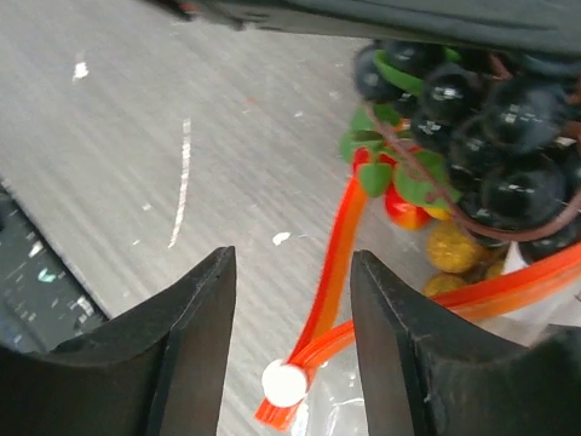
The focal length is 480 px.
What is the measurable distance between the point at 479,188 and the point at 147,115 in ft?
0.786

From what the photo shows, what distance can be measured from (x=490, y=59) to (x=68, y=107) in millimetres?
295

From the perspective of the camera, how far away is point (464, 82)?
0.401 feet

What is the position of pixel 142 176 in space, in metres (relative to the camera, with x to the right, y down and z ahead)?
(-0.095, -0.027, 0.305)

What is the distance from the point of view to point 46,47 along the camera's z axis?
33.9 cm

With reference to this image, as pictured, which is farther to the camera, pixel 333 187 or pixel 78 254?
pixel 78 254

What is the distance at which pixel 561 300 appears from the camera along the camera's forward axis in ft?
0.438

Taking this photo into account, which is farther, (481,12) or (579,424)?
(481,12)

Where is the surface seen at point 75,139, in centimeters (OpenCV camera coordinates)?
(-14.7, -5.4, 32.5)

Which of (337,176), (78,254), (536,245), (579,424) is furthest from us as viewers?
(78,254)

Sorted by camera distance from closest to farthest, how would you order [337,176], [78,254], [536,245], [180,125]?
[536,245] → [337,176] → [180,125] → [78,254]

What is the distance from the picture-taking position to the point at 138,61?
1.022ft

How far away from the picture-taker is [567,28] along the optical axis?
3.63 inches

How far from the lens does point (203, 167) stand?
290mm

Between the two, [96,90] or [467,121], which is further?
[96,90]

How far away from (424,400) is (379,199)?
195mm

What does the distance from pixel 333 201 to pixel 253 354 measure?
3.83 inches

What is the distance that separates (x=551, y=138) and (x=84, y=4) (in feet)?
1.093

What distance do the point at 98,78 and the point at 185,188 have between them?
0.106 metres

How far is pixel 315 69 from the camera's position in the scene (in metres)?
0.270

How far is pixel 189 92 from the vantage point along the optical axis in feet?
0.973

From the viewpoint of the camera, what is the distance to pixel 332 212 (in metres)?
0.261

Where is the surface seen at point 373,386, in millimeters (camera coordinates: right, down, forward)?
(18, 37, 105)
